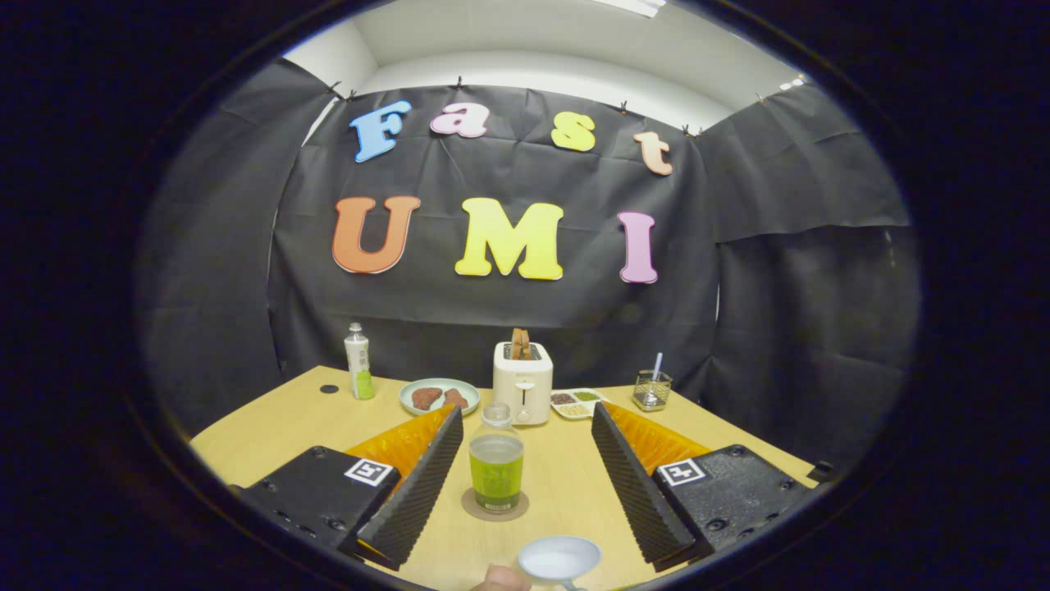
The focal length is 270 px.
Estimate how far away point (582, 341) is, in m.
0.856
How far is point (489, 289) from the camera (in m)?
0.802
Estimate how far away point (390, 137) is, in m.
0.707
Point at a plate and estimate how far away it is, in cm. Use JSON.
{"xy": [435, 382], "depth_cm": 67.5}
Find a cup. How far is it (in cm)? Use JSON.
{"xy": [650, 395], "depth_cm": 60.1}
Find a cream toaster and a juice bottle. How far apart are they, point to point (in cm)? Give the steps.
Cream toaster: at (522, 366), depth ≈ 52.3 cm
Juice bottle: at (497, 448), depth ≈ 22.9 cm
Difference across the image ≈ 2.7 cm
Depth difference = 52.3 − 22.9 = 29.4 cm
Distance = √(difference across the image² + depth difference²) = √(2.7² + 29.4²) = 29.5 cm
